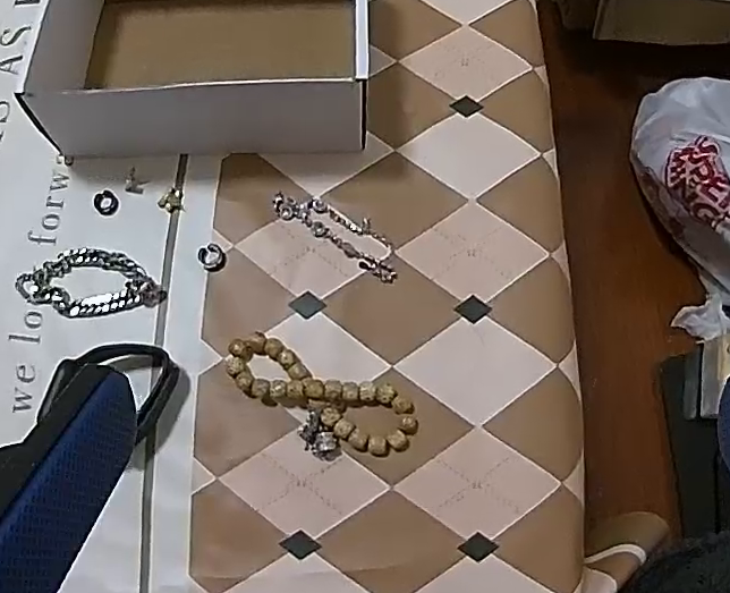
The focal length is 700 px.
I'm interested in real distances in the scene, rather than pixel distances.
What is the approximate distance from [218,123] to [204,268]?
76 millimetres

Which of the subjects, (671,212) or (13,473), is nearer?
(13,473)

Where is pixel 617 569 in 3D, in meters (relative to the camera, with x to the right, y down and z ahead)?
(0.138, 0.161, 0.361)

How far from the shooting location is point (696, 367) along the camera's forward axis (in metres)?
0.77

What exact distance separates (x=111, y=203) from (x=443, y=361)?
0.20 m

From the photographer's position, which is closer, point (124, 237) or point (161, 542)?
point (161, 542)

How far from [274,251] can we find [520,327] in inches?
5.26

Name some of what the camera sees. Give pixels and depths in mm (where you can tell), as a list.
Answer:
- empty white cardboard box (203, 117): 343 mm
- silver chain bracelet (86, 285)
- wooden bead bracelet (320, 396)
- crystal bracelet (333, 233)
- black smart band (156, 387)

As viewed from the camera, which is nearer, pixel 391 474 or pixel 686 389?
pixel 391 474

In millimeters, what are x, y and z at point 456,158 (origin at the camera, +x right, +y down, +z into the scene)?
(51, -77, 382)

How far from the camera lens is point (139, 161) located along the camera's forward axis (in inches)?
15.04

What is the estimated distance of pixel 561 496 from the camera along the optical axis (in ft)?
1.08

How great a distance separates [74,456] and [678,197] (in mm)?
738

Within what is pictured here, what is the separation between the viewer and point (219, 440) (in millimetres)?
339

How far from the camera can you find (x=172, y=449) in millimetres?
337

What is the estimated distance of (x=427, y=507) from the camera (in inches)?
12.97

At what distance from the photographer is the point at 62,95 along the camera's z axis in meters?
0.32

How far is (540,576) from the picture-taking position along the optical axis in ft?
1.04
